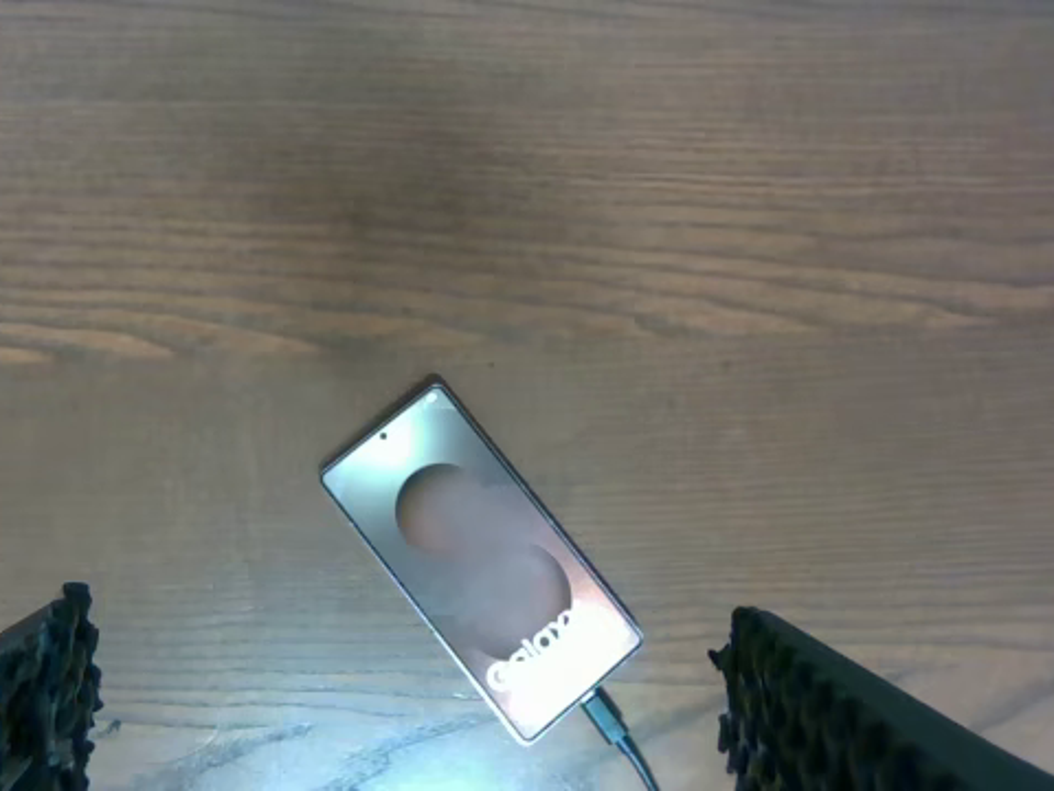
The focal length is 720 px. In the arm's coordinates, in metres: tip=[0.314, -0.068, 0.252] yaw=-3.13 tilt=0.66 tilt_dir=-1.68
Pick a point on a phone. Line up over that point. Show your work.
Phone: pixel (523, 614)
Spot straight below the gripper: (377, 569)
Gap right in the image ≈ 0.071 m
Gap up in the image ≈ -0.021 m
Image right, in the arm's axes = (cos(yaw), sin(yaw)) = (cos(-3.13), sin(-3.13)) = (-1.000, -0.012)
Image up, in the arm's axes = (-sin(yaw), cos(yaw)) = (0.012, -1.000)
Move = gap right * image right + gap up * image up = 0.071 * (-1.000, -0.012) + (-0.021) * (0.012, -1.000) = (-0.071, 0.020) m
New position = tip + move = (0.314, -0.068) + (-0.071, 0.020) = (0.243, -0.048) m
Length of the move = sqrt((-0.071)^2 + 0.020^2) = 0.074 m
Lined up already (within 0.02 m)? 0.074 >= 0.02, so no
